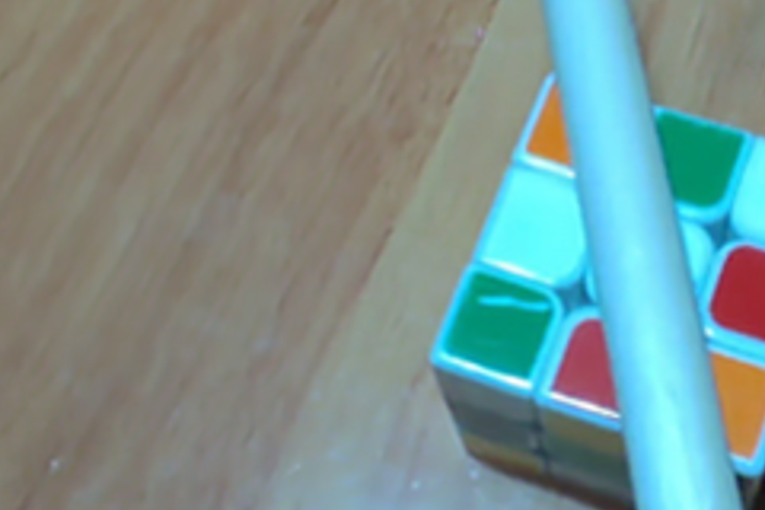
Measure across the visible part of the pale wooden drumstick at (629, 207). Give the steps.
Real size ≈ 1.4 cm
Edge pixels: (584, 218), (671, 199)
Size in pixels = √((671 - 584)² + (218 - 199)²) = 89 px
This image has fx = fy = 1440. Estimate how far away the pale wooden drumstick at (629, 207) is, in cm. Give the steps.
Distance from the camera = focal length · real size / size in pixels = 1440 · 1.4 / 89 = 22.7 cm
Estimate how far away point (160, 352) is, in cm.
29.0
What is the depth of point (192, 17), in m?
0.316
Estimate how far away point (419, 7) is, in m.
0.313
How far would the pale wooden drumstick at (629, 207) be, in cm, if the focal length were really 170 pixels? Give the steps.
Distance from the camera = focal length · real size / size in pixels = 170 · 1.4 / 89 = 2.7 cm
